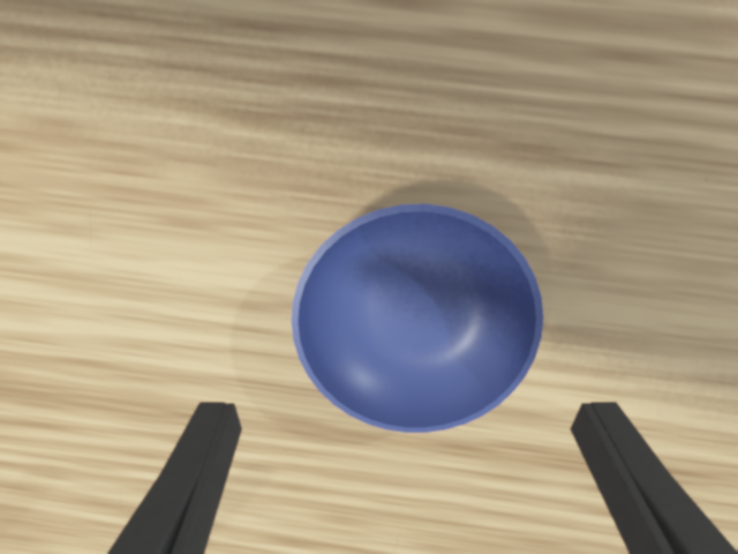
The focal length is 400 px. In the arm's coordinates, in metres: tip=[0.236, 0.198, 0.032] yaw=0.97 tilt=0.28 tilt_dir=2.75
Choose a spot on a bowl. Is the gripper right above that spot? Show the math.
Bowl: pixel (416, 317)
Spot straight below the gripper: (401, 300)
Error right in the picture: about 0.008 m
Error up in the picture: about -0.009 m
Picture right, in the arm's axes = (cos(yaw), sin(yaw)) = (cos(0.97), sin(0.97)) = (0.565, 0.825)
Picture up, in the arm's axes = (-sin(yaw), cos(yaw)) = (-0.825, 0.565)
Move = error right * picture right + error up * picture up = 0.008 * (0.565, 0.825) + (-0.009) * (-0.825, 0.565) = (0.012, 0.002) m
New position = tip + move = (0.236, 0.198) + (0.012, 0.002) = (0.248, 0.200) m
Length of the move = sqrt(0.012^2 + 0.002^2) = 0.012 m
Lined up (within 0.02 m)? 0.012 < 0.02, so yes
